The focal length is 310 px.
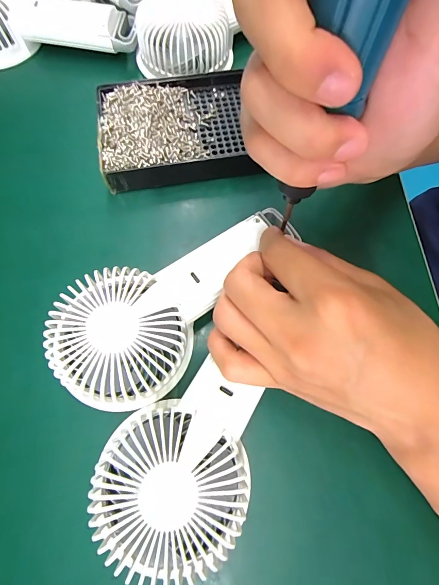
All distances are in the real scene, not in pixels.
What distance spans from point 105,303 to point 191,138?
156 millimetres

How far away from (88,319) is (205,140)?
0.562 feet

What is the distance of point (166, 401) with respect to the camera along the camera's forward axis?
0.202 metres

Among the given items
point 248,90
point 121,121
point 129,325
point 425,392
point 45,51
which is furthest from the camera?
point 45,51

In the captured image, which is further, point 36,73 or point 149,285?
point 36,73

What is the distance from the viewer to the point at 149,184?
0.249 meters

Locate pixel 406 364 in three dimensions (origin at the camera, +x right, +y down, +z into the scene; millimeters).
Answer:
(84, 32, 139)

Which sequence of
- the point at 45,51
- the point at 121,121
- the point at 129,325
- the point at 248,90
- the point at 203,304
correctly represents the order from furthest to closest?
the point at 45,51 → the point at 121,121 → the point at 203,304 → the point at 129,325 → the point at 248,90

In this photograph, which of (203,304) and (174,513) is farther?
(203,304)

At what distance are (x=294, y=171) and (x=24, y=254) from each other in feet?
0.705

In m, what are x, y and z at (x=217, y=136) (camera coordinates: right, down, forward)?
(-0.002, -0.128, 0.254)

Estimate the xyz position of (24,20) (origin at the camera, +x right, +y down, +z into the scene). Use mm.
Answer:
(-167, -234, 266)

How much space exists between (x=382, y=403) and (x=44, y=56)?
39.2 centimetres

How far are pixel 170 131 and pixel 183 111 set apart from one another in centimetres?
2.7

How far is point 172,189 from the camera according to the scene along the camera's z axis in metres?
0.256

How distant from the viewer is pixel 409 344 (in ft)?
0.459

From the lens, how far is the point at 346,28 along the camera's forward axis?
96mm

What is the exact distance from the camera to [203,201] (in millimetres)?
251

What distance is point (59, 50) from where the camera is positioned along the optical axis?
0.939 feet

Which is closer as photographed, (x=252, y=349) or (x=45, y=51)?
(x=252, y=349)

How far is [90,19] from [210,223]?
0.215 metres

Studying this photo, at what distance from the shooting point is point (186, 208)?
0.821 ft

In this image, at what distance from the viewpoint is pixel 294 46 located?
0.304ft
